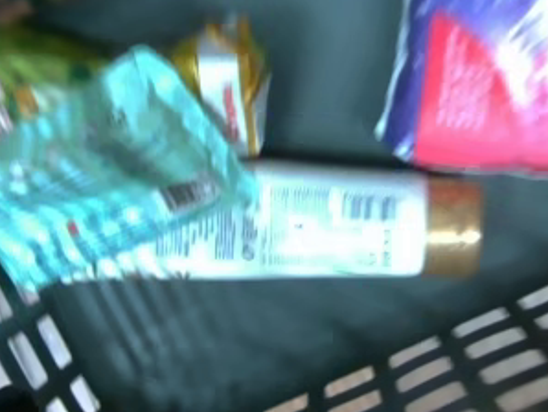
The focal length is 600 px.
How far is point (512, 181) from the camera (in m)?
0.316
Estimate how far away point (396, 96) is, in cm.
27.0
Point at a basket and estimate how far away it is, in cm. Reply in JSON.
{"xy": [420, 407], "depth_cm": 26.5}
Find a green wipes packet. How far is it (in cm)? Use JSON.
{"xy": [118, 164], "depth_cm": 25.7}
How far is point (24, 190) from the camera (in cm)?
26.2
